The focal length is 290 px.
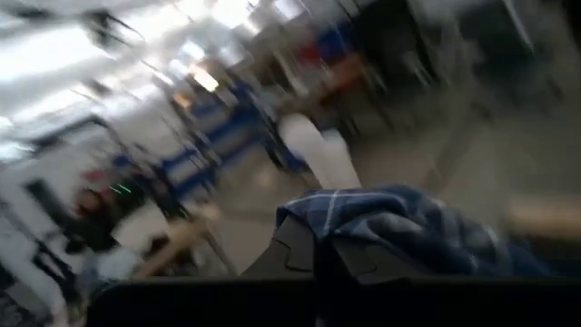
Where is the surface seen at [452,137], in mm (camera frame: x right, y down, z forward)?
(1515, -275, 2774)

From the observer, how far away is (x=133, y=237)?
210.8cm

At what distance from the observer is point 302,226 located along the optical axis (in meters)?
0.083

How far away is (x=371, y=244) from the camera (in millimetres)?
72

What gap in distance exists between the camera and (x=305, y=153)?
8.233ft

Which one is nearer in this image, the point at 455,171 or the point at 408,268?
the point at 408,268

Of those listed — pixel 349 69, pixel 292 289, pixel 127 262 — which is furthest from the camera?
pixel 349 69

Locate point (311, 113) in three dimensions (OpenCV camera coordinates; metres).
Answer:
(0.233, -0.657, 3.624)

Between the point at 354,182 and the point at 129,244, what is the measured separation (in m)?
1.874

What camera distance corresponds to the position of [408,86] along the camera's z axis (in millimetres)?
3520

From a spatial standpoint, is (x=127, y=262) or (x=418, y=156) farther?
(x=418, y=156)

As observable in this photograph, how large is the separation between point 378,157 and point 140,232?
236.1 cm

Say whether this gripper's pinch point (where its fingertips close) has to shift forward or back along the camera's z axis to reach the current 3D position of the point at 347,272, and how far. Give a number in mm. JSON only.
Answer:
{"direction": "back", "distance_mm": 48}

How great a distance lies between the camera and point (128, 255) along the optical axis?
2.040 metres

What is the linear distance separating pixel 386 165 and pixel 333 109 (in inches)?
42.64

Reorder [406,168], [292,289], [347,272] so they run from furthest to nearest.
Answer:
1. [406,168]
2. [347,272]
3. [292,289]

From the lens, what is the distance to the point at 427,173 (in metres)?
2.494

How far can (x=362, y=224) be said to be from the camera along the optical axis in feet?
0.242

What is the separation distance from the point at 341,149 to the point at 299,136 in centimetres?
40.7

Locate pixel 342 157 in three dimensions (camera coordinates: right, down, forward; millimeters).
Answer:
(437, -78, 2582)

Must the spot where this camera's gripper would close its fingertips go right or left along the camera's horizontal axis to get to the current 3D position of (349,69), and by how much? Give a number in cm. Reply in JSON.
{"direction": "right", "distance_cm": 66.1}

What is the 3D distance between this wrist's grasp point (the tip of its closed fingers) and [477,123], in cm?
322.0

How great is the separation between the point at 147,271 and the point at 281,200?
72.53 inches

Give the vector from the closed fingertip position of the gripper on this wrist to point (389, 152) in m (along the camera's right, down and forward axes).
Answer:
(1.027, -0.173, 3.030)

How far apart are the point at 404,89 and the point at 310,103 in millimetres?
1137

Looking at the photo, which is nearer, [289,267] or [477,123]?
[289,267]

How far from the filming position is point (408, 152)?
115.95 inches
